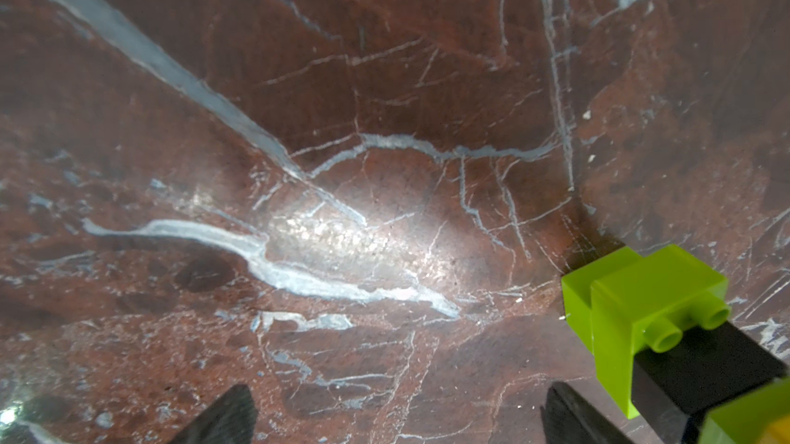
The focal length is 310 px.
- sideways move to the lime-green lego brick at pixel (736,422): right 3.4 inches
